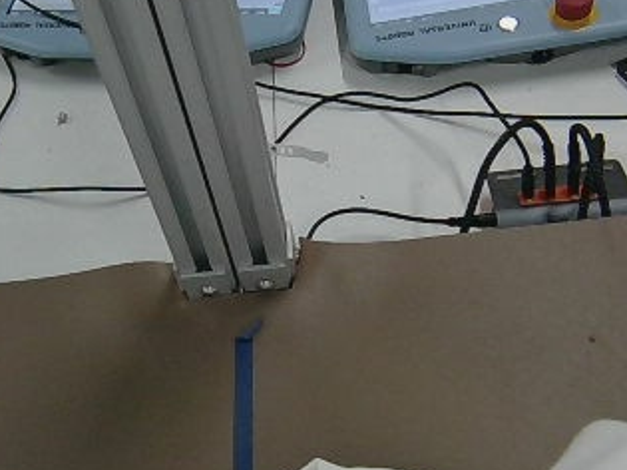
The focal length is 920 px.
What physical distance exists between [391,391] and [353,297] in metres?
0.063

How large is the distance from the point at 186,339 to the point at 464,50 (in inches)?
14.28

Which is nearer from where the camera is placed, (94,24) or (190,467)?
(94,24)

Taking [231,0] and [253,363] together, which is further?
[253,363]

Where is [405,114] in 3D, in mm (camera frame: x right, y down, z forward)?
(73, -96, 750)

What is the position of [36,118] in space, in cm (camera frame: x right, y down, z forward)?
(-24.2, -10.2, 80.1)

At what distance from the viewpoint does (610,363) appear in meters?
0.477

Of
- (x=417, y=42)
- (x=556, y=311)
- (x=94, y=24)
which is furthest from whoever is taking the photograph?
(x=417, y=42)

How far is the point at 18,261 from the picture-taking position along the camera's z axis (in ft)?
2.308

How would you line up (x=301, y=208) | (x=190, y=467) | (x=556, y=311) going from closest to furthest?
(x=190, y=467) < (x=556, y=311) < (x=301, y=208)

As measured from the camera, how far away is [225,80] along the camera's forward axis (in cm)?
40.4

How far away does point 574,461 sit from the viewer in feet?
0.965

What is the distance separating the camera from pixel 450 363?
1.600 feet

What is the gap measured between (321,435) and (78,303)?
17.1cm

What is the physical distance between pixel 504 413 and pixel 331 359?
0.311ft

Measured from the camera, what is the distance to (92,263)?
69.6 cm

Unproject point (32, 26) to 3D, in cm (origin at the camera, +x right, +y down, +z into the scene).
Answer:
(-25.2, -18.7, 83.1)

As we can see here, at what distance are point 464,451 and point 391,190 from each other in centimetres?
28.7

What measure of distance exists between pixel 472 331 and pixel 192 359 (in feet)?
0.505

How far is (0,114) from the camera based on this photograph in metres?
0.809

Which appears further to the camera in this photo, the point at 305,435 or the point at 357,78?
the point at 357,78

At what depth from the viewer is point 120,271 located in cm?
54.7

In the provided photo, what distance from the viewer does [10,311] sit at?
0.540 meters
